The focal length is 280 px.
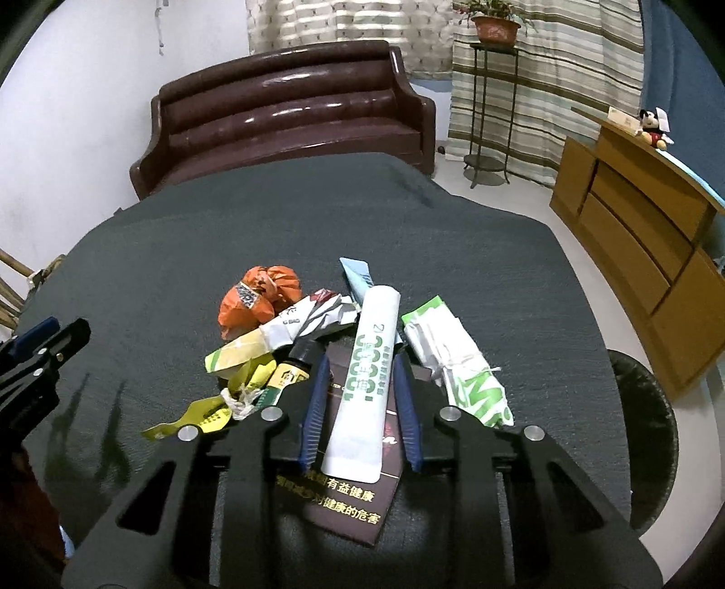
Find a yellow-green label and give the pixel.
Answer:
(290, 371)

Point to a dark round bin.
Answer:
(652, 435)

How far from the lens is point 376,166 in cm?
40.6

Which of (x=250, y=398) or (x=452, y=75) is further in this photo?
(x=452, y=75)

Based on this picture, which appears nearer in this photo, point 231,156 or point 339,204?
point 339,204

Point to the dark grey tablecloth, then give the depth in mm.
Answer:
[521,281], 194 mm

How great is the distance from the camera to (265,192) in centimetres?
35.0

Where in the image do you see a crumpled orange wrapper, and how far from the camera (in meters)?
(258,294), 0.155 meters

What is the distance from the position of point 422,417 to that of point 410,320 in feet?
0.280

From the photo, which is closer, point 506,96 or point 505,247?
point 505,247

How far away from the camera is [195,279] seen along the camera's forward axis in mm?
218

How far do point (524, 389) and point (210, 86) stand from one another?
2199mm

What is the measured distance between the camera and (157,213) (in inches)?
14.02

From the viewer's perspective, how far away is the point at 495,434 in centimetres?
6.7

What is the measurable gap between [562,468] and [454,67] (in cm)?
223.7

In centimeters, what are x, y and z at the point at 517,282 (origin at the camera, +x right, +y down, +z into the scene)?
(11.9, -0.9, 19.3)

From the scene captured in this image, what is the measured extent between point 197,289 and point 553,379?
27.2cm

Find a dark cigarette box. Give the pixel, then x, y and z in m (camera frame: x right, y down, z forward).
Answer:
(358, 503), at (-0.002, 0.075, 0.079)

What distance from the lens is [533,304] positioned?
0.577 ft

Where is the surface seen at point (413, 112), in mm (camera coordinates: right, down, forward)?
(298, -1084, 1406)

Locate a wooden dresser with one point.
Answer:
(643, 235)

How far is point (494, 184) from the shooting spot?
1.571 m

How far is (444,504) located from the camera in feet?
0.319
